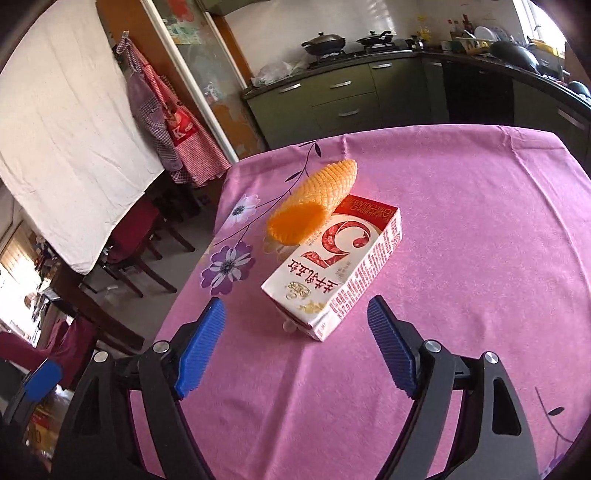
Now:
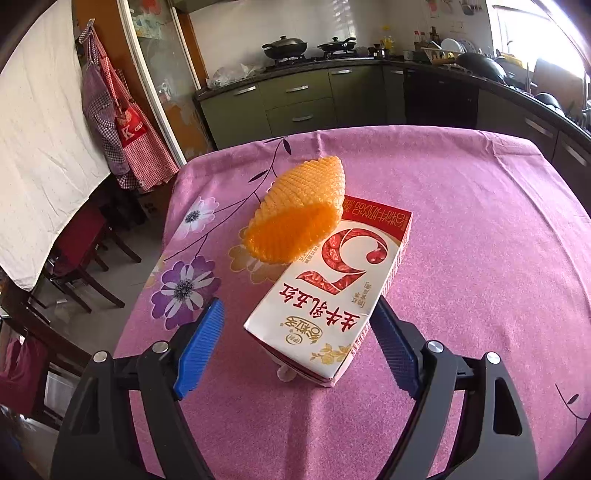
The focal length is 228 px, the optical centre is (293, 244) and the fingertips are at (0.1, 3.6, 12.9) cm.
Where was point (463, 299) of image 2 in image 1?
[445, 284]
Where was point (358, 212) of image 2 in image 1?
[355, 208]
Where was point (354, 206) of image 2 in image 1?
[353, 203]
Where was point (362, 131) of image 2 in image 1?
[382, 134]
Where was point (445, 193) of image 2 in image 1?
[451, 188]
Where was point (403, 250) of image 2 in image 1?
[395, 239]
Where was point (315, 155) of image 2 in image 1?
[341, 157]
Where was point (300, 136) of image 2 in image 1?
[329, 140]
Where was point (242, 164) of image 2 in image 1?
[280, 166]
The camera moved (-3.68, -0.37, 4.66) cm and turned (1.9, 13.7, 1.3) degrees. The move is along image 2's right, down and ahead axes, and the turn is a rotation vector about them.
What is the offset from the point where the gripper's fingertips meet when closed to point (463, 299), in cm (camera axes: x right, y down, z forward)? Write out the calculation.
Same point in image 1: (445, 284)
Lens distortion: too large to triangulate
Depth by eye ≈ 11.9 cm
Right of the camera ≈ 11.5 cm
Down from the camera ≈ 3.7 cm
Offset = (right, down, depth) - fingertips = (11.5, 3.7, 11.9) - (0.1, 3.6, 12.9) = (11.4, 0.1, -1.0) cm
Would the fingertips close on that exact spot? no
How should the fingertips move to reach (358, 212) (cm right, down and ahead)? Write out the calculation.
Same point in image 1: (355, 208)
Lens distortion: small
Corrected for the turn = (355, 208) rotated by (-1.9, -13.7, -1.3) degrees = (298, 216)
Shift in x = 298 - 358 = -60 px
Pixels from centre = 298 - 293 = 5 px
Depth = (focal length · move right - pixels from centre · move ahead) / shift = (228 · (-3.68) - 5 · 4.66) / (-60) = (-839.04 - 23.3) / (-60) = -862.34 / (-60) = 14.4 cm
Right of the camera = (x - centre x) · depth / focal length = (358 - 293) · 14.4 / 228 = 4.1 cm
Down from the camera = (y - centre y) · depth / focal length = (212 - 244) · 14.4 / 228 = -2.0 cm
Offset = (right, down, depth) - fingertips = (4.1, -2.0, 14.4) - (0.1, 3.6, 12.9) = (4.0, -5.6, 1.5) cm
Would the fingertips close on that exact spot? no
